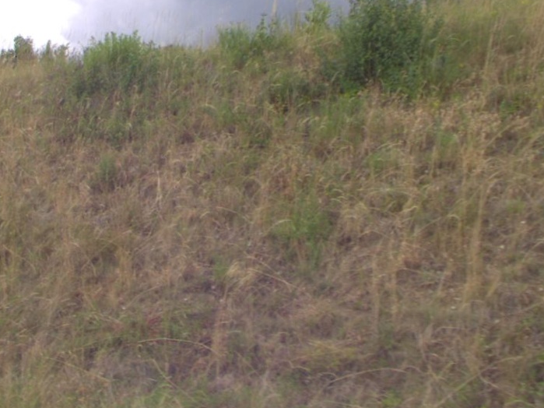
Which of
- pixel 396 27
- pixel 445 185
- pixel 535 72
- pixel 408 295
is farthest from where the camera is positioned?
pixel 396 27

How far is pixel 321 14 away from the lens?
1197 centimetres

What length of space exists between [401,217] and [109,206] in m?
3.20

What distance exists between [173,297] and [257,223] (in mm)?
1168

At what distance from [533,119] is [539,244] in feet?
5.81

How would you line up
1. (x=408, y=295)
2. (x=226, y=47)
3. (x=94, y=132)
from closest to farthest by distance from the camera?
(x=408, y=295)
(x=94, y=132)
(x=226, y=47)

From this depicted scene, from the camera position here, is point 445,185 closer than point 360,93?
Yes

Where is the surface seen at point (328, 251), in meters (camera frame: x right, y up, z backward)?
(0.48, -0.41, -7.07)

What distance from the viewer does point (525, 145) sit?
7.72 metres

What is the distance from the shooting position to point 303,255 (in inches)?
278

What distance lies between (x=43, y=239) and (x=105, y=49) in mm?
3858

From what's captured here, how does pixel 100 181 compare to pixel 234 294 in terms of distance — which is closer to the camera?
pixel 234 294

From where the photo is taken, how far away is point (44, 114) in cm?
1097

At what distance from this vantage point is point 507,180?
7.32 meters

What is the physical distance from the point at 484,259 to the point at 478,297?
30 centimetres

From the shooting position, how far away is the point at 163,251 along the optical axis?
7678 mm

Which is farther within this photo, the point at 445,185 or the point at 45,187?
the point at 45,187

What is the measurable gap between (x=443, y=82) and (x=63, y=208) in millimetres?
4537

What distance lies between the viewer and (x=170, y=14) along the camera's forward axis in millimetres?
10550

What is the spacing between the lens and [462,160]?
767cm

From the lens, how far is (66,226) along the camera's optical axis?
818 centimetres

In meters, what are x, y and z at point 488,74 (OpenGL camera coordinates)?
(2.31, 1.36, -8.77)

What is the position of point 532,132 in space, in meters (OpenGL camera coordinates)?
(2.45, 0.67, -7.81)
